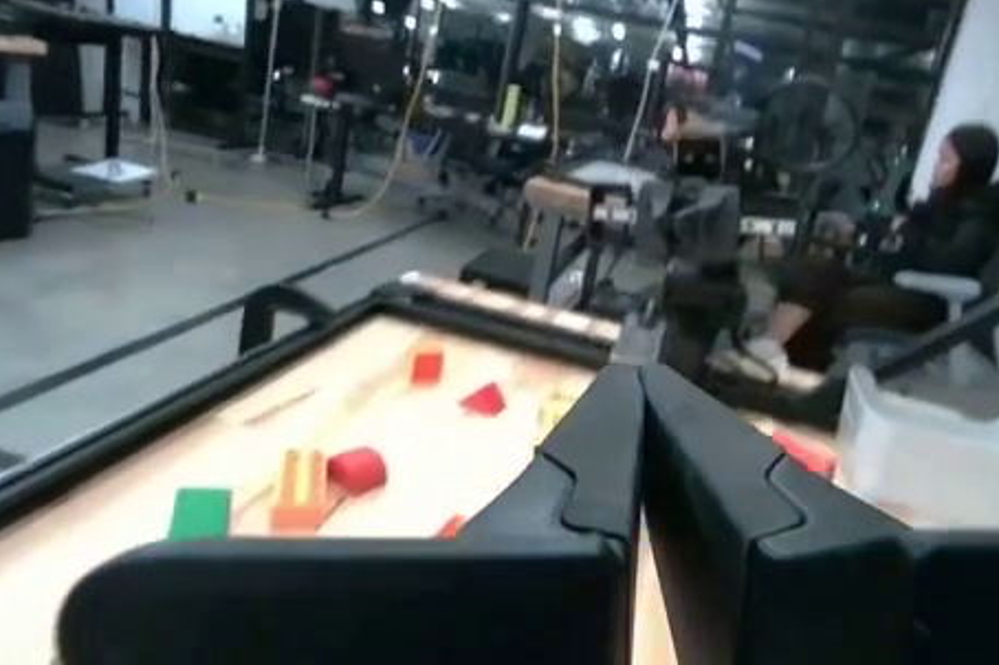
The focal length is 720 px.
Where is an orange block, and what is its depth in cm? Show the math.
Pixel: (304, 503)
Endpoints: (276, 492), (331, 492)
Size in pixels = 331 - 276 = 55 px
True size ≈ 3.4 cm
Depth = focal length × true size / size in pixels = 720 × 3.4 / 55 = 44.5 cm
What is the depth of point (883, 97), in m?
4.438
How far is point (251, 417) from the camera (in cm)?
57.4
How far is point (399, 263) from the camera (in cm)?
420.1
